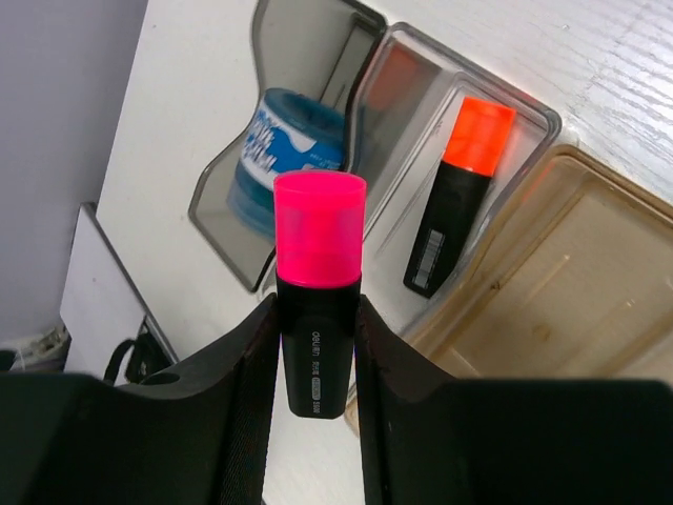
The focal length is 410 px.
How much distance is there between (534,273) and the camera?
20.4 centimetres

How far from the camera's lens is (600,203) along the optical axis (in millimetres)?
183

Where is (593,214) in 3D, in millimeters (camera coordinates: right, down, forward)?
(116, -20, 185)

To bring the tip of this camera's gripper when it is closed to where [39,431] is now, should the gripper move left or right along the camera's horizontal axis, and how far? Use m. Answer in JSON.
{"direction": "left", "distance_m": 0.017}

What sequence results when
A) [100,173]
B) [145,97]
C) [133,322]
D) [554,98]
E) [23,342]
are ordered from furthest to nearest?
[23,342] > [100,173] > [133,322] > [145,97] > [554,98]

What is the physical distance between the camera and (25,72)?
0.395 metres

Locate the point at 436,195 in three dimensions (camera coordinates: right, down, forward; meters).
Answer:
(0.050, -0.032, 0.206)

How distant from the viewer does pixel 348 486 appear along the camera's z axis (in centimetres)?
30.6

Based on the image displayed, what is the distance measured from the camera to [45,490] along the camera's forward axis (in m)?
0.031

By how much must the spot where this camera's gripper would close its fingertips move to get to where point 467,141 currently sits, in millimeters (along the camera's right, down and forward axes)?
(69, -73, 49)

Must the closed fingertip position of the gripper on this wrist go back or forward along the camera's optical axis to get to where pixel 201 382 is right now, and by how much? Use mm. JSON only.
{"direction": "back", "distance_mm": 75}

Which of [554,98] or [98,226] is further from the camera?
[98,226]

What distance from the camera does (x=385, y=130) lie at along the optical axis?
239 millimetres

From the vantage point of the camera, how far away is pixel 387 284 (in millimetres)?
260

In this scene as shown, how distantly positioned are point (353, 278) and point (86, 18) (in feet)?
1.421

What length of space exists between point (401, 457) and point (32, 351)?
0.780 metres

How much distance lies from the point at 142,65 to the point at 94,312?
34.0 cm

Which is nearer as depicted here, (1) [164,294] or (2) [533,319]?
(2) [533,319]

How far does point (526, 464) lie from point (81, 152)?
57.6 cm

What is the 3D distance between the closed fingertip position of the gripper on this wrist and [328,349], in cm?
1.8

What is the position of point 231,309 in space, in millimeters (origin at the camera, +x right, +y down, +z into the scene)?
(-94, 45, 367)

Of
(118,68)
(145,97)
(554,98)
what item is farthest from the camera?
(118,68)

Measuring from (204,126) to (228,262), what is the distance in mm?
162

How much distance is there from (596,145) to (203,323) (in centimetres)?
34.7

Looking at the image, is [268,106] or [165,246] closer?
[268,106]

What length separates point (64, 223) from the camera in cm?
54.5

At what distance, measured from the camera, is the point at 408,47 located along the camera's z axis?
192mm
